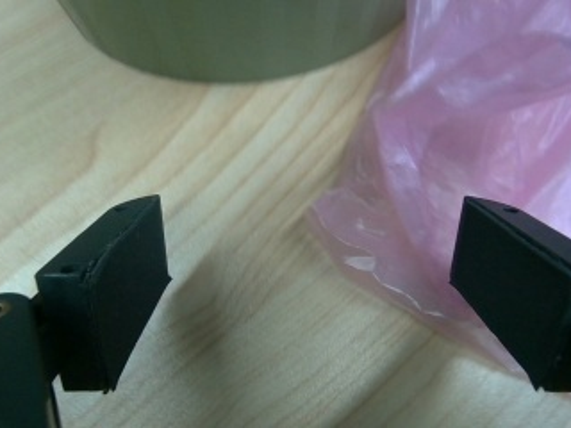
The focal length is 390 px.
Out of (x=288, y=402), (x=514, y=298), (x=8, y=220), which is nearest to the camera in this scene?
(x=514, y=298)

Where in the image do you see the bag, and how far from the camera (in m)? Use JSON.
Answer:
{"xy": [527, 134], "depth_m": 0.109}

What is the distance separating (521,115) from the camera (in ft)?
0.37

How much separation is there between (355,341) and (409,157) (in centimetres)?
5.1

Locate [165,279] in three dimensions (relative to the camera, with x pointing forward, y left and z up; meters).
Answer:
(0.106, 0.033, -0.018)

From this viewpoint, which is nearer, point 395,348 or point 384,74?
point 395,348

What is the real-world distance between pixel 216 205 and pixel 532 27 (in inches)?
5.03

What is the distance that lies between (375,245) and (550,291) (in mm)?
38

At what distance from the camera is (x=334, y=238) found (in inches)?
4.26

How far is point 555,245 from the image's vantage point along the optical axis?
0.223 ft

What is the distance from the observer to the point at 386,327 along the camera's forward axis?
10.2 cm

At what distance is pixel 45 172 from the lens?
0.13m

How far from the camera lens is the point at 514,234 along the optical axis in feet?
0.24

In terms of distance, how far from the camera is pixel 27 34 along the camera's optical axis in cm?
15.6

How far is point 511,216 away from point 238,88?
100mm

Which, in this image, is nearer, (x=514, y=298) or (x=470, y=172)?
(x=514, y=298)

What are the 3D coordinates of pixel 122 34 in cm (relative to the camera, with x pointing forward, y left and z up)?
(13.0, 5.5, 6.1)

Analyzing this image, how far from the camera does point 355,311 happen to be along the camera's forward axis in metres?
0.10
